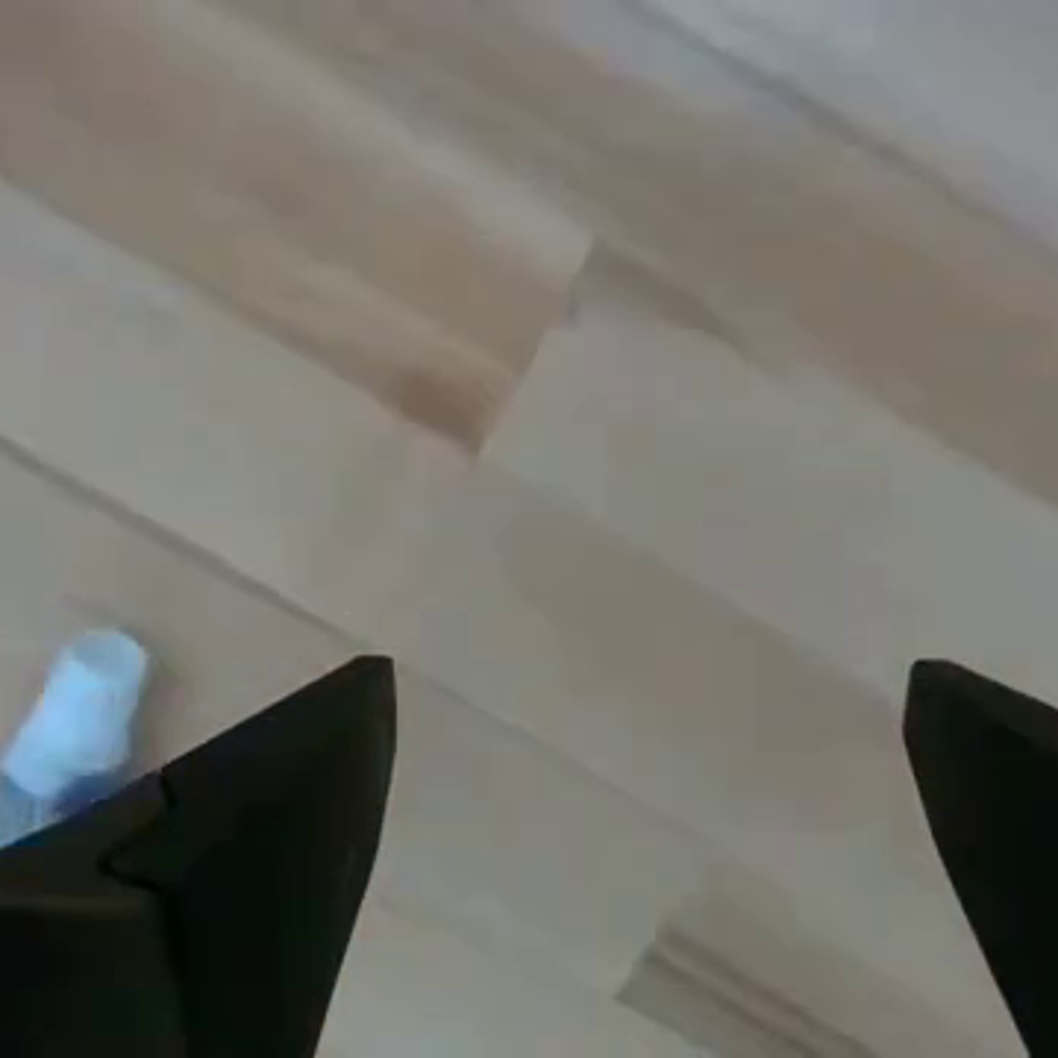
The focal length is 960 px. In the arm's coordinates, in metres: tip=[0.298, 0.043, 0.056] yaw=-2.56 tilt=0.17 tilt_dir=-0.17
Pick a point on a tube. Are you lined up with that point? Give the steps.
Tube: at (80, 718)
Spot straight below the gripper: (667, 545)
Error right in the picture ~ -0.110 m
Error up in the picture ~ -0.033 m
Picture right, in the arm's axes = (cos(yaw), sin(yaw)) = (cos(-2.56), sin(-2.56)) = (-0.836, -0.549)
Picture up, in the arm's axes = (-sin(yaw), cos(yaw)) = (0.549, -0.836)
Move = error right * picture right + error up * picture up = -0.110 * (-0.836, -0.549) + (-0.033) * (0.549, -0.836) = (0.074, 0.088) m
Goal = tip + move = (0.298, 0.043) + (0.074, 0.088) = (0.372, 0.131) m
Length of the move = sqrt(0.074**2 + 0.088**2) = 0.115 m
Lined up (within 0.02 m)? 0.115 >= 0.02, so no
